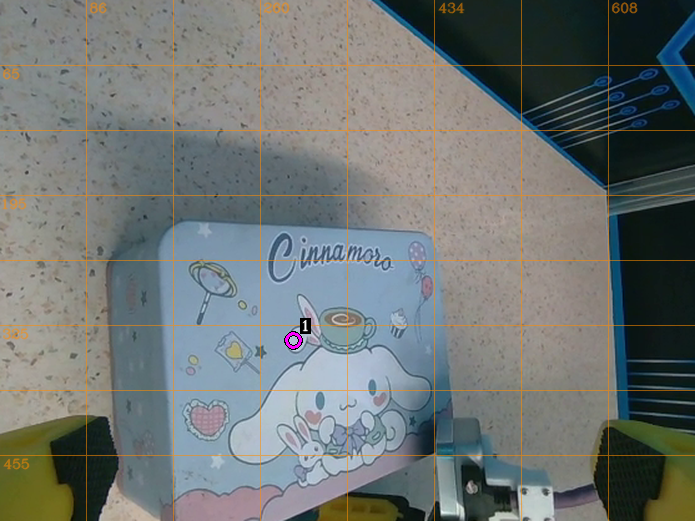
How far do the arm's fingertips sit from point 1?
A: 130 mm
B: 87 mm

A

